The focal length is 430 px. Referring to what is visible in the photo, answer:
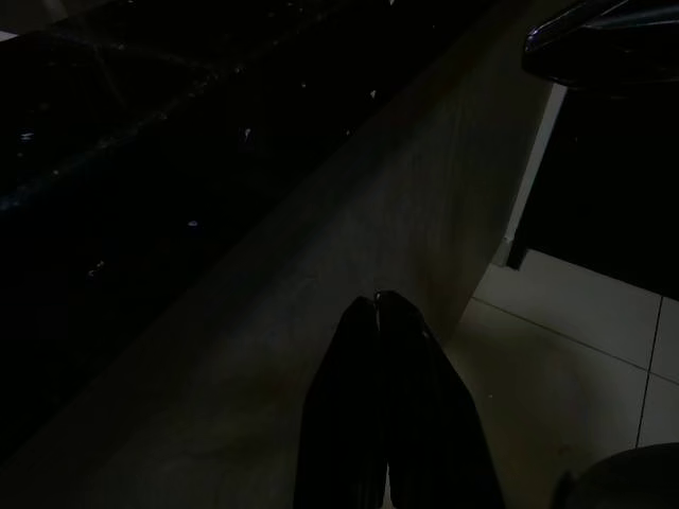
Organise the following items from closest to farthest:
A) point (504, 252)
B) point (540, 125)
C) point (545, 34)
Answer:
point (545, 34), point (540, 125), point (504, 252)

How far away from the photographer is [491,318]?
1007 millimetres

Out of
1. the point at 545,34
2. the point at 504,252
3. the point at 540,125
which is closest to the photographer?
the point at 545,34

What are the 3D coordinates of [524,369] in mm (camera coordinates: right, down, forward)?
(385, 247, 908)

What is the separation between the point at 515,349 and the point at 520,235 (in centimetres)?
30.2

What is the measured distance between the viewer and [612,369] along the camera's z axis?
0.90 m

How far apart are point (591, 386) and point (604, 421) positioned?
0.07m

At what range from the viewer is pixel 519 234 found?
1087 millimetres

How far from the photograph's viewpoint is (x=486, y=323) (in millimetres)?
995

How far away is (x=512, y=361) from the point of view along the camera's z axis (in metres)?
0.92

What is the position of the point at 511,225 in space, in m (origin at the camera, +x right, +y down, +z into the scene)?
(0.405, -0.065, 1.027)

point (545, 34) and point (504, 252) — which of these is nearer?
point (545, 34)

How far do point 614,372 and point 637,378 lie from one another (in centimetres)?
4.2

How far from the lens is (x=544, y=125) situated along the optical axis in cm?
86.9

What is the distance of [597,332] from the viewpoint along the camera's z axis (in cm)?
96.6

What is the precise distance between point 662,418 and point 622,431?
3.58 inches

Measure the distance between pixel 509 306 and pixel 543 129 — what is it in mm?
406

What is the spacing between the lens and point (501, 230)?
0.94m

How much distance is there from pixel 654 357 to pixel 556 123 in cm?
54.1

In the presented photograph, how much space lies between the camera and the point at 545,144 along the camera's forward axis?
0.89 metres

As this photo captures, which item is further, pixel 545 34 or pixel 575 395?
pixel 575 395

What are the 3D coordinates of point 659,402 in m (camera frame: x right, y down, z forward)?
(0.632, 0.299, 0.854)

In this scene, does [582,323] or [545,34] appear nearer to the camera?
[545,34]
